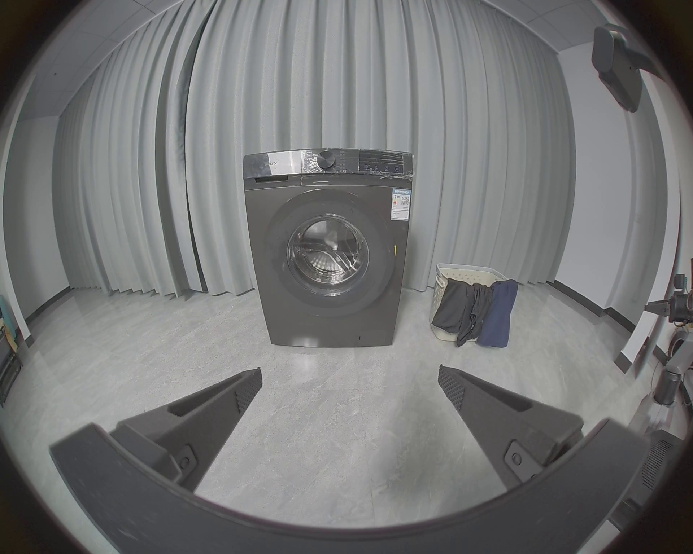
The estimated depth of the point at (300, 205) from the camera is 60.9 cm.
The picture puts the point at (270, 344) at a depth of 87.8 cm.
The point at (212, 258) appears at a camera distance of 120.1 cm.
